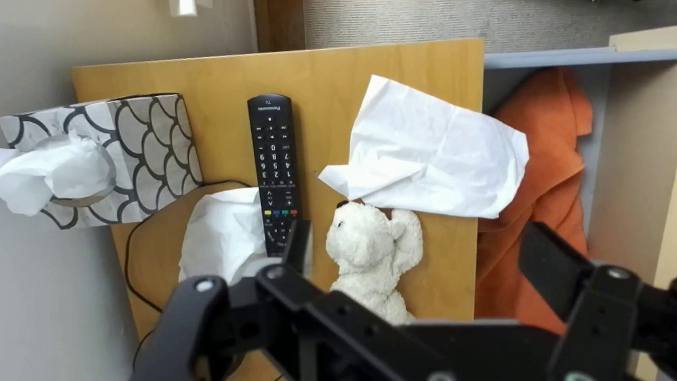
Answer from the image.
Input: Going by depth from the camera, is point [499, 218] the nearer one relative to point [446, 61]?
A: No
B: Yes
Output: A
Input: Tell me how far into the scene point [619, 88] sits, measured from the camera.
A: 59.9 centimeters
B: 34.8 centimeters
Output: A
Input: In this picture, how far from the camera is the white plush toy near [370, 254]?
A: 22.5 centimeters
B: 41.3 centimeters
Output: B
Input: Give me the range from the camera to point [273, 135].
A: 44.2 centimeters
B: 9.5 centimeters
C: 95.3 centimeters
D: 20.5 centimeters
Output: A
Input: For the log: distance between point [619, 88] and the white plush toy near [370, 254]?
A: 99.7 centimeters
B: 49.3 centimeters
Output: B
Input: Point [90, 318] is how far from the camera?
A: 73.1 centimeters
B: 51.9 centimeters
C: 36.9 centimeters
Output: B
